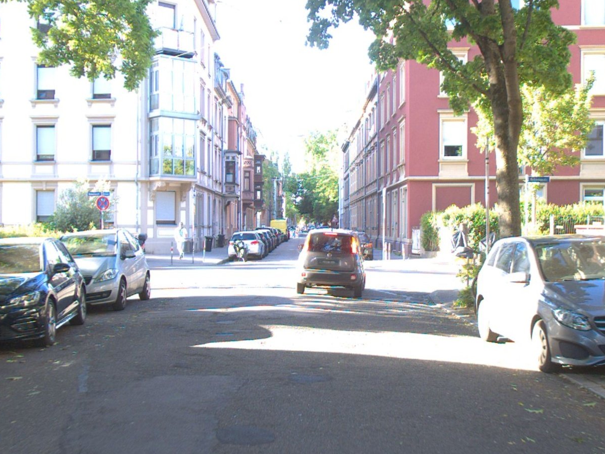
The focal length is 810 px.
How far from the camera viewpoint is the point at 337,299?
722 inches

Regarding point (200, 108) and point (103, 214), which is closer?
point (103, 214)

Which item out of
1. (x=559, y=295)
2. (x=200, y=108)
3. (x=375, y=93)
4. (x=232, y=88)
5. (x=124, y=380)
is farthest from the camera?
(x=232, y=88)

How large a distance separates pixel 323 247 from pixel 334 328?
638 centimetres

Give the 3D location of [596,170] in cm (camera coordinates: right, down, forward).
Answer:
(1505, -276, 4082)

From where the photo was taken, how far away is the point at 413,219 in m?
42.4

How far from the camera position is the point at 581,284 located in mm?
9683

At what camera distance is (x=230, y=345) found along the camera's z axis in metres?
10.9

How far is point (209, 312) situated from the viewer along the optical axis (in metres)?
15.2

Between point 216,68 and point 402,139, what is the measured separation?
2046 cm

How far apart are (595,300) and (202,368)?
4.54 meters

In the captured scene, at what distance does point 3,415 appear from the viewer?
6.96 m

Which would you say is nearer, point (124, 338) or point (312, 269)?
point (124, 338)

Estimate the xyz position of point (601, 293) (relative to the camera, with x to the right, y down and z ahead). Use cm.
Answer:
(353, 75, 941)

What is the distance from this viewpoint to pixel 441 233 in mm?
39612

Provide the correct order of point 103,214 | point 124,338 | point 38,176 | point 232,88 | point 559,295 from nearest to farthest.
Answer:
point 559,295 → point 124,338 → point 103,214 → point 38,176 → point 232,88

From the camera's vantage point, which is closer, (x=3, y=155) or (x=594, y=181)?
(x=594, y=181)

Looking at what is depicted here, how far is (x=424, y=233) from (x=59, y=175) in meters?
20.3

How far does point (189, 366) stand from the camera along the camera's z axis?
9073 mm

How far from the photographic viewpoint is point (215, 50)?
5836 cm

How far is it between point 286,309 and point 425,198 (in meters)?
27.5

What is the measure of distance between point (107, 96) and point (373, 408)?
4118 cm

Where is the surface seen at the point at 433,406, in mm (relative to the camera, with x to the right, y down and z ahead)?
(1162, 1514, 7147)
